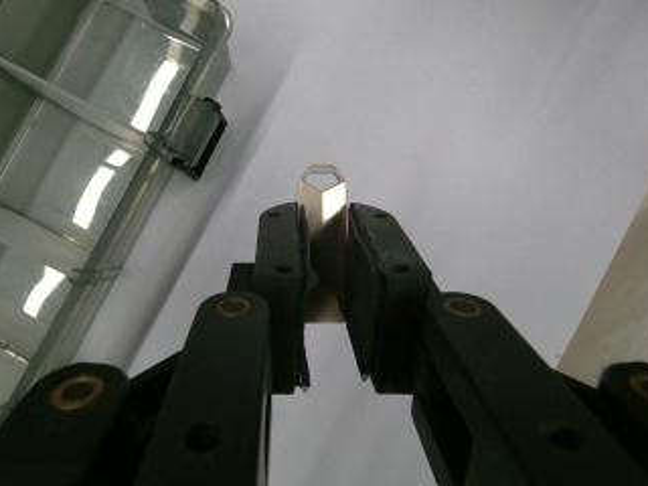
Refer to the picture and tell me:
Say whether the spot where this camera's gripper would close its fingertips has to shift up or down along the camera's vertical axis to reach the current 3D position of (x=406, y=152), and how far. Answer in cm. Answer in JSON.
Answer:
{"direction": "up", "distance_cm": 4.5}

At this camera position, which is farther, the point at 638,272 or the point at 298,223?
the point at 638,272

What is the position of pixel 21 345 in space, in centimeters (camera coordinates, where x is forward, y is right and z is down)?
(16.6, -12.0, 4.1)

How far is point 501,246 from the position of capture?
0.613ft

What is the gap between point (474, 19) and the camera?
0.619ft

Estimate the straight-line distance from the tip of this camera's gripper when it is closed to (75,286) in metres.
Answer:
0.083

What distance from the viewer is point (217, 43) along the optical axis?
0.141 m

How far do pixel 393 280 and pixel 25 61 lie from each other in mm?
162

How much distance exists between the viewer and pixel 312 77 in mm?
181

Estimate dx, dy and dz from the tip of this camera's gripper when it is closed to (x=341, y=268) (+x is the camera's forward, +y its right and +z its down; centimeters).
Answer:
(-1.7, 0.1, -0.2)

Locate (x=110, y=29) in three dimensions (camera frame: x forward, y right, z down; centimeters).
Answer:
(17.3, -8.7, -8.7)

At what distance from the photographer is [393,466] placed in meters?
0.180

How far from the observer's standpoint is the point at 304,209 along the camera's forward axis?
97 millimetres

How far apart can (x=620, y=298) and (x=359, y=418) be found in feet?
0.426

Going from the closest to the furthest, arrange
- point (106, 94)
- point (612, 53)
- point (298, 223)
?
point (298, 223) → point (106, 94) → point (612, 53)

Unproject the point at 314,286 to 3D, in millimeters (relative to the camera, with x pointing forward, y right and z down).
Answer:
(96, -2, 9)

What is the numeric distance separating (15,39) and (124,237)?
78 millimetres

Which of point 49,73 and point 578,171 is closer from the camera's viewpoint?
point 49,73

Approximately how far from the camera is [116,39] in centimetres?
17.4

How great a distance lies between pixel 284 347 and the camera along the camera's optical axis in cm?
7.5

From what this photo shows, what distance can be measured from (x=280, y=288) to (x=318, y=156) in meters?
0.115

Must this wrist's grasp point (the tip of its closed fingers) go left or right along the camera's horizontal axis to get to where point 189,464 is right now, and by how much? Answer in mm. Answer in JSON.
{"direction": "left", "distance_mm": 16}

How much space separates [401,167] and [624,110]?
100 mm

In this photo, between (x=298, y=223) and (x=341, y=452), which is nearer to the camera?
(x=298, y=223)

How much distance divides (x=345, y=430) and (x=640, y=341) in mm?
136

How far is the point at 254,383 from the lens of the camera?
0.056 m

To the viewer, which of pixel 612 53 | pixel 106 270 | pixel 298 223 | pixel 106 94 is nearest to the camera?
pixel 298 223
